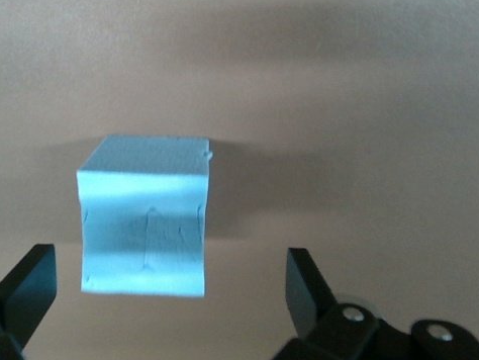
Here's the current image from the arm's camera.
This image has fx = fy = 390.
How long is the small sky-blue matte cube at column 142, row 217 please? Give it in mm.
78
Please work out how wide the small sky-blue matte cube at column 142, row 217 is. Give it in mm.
54
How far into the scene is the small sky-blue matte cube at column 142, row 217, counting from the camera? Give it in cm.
17
